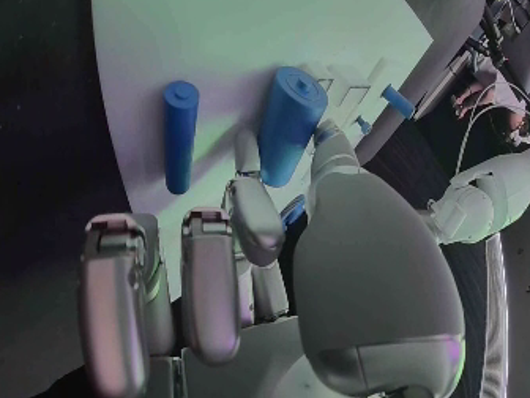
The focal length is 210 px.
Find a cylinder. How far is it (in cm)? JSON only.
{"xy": [295, 106], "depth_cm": 10.3}
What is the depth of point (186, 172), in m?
0.097
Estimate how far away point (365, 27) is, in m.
0.134
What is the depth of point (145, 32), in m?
0.053
